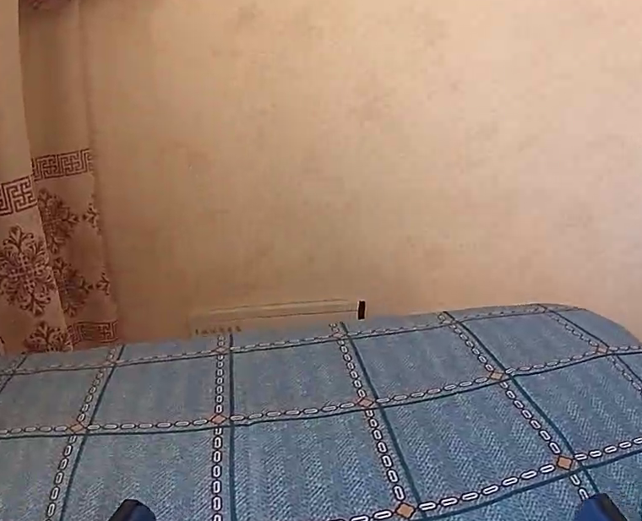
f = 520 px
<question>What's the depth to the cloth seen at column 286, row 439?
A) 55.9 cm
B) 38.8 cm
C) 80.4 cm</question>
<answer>B</answer>
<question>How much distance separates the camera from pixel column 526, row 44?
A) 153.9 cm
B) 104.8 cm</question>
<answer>B</answer>
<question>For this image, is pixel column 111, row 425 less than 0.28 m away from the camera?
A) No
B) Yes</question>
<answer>A</answer>
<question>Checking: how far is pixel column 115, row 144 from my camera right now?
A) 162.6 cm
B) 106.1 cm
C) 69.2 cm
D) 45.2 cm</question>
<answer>B</answer>
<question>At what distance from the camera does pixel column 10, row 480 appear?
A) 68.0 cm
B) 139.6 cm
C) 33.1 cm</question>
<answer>C</answer>
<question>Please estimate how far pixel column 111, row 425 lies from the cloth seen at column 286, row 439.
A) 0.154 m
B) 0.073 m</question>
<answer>A</answer>
